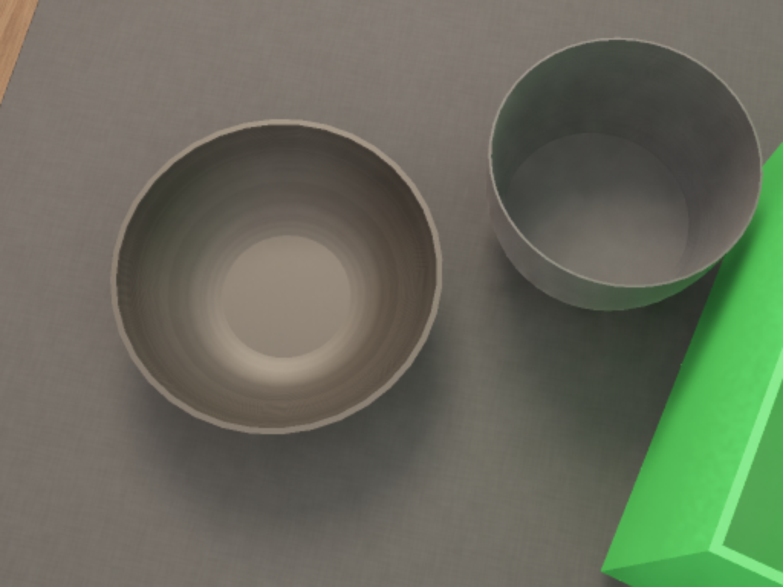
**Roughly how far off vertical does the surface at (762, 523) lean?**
90°

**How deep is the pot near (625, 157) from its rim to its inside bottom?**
7.9 cm

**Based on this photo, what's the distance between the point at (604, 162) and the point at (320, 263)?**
17.5 cm

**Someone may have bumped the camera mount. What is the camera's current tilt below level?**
73°

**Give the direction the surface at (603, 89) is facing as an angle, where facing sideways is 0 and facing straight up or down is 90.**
10°

